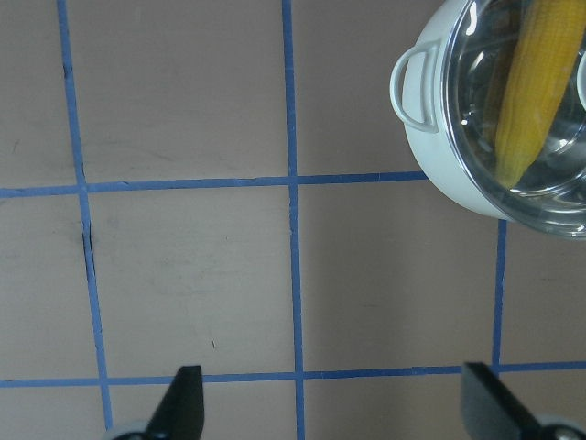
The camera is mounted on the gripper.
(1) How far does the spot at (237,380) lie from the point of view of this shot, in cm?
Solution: Depth: 52.0 centimeters.
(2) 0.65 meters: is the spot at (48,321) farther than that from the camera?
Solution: No.
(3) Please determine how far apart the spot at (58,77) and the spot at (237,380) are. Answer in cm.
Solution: It comes to 40.5 centimeters.
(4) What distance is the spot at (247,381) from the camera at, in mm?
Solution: Close to 520 millimeters.
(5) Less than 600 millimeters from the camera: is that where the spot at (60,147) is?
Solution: Yes.
